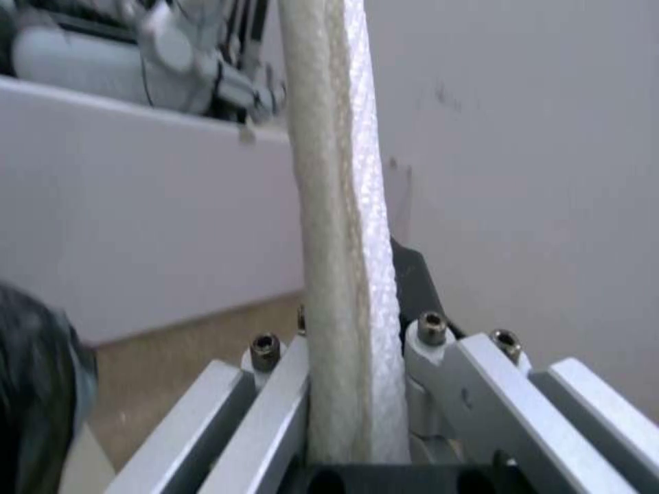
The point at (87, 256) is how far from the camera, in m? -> 0.635 m.
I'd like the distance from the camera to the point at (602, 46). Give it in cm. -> 100.8 cm.
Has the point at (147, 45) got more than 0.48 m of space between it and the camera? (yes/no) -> Yes.
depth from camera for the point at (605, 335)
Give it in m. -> 1.025 m.
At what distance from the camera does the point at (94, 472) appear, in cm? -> 56.4 cm.
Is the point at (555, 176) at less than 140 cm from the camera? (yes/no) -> Yes.
